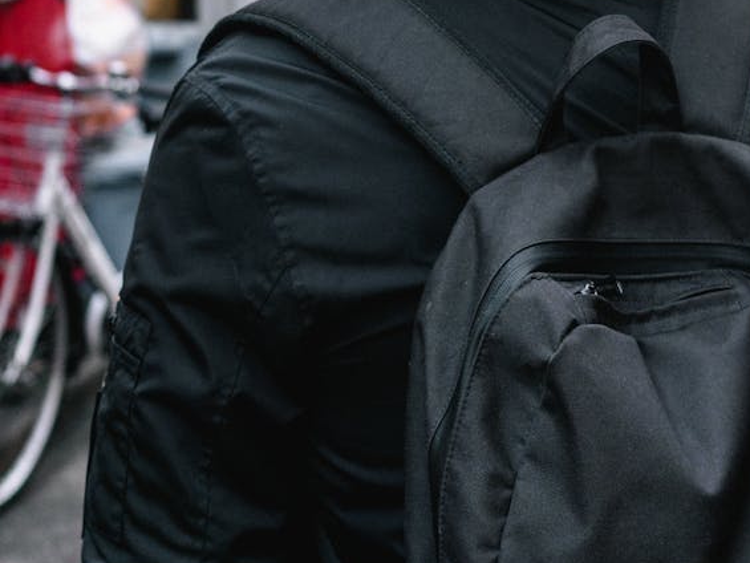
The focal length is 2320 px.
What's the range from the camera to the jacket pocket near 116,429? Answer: 1.75 meters
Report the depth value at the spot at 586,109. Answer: 1.69 meters
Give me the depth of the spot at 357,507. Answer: 1.76 meters
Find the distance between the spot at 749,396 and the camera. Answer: 1.57 meters
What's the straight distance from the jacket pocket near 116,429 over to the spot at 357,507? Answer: 0.19 meters
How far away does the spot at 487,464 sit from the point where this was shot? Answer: 1.57 meters
